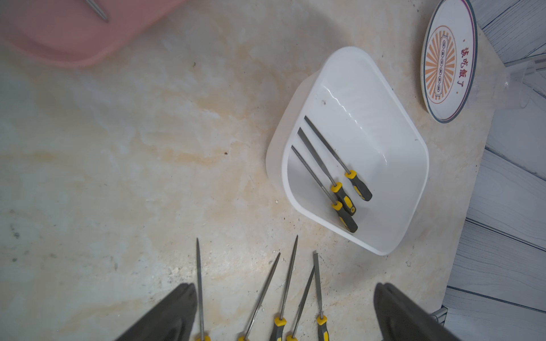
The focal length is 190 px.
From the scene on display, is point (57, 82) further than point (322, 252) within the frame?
No

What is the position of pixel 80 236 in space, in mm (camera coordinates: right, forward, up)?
(-161, 156, -45)

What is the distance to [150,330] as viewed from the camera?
66mm

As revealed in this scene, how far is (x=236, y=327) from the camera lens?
0.243m

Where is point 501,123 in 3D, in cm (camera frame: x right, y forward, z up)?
(64.4, 54.7, 14.8)

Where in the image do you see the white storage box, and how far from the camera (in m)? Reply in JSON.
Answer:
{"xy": [369, 88], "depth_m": 0.219}

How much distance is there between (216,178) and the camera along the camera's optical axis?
201 mm

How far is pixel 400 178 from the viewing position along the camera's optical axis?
0.981ft

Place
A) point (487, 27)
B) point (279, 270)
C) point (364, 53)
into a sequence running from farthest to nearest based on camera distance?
1. point (487, 27)
2. point (279, 270)
3. point (364, 53)

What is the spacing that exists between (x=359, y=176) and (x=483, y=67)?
46.9cm

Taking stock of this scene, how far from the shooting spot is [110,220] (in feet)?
0.536

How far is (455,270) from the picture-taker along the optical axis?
1.972 ft

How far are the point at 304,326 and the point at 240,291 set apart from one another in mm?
144

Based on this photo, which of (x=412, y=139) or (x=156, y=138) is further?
(x=412, y=139)

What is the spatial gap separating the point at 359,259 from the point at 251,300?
20.8 cm

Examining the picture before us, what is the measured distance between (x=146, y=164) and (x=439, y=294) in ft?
2.697

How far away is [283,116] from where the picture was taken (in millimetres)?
218

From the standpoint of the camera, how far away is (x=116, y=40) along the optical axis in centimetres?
14.3
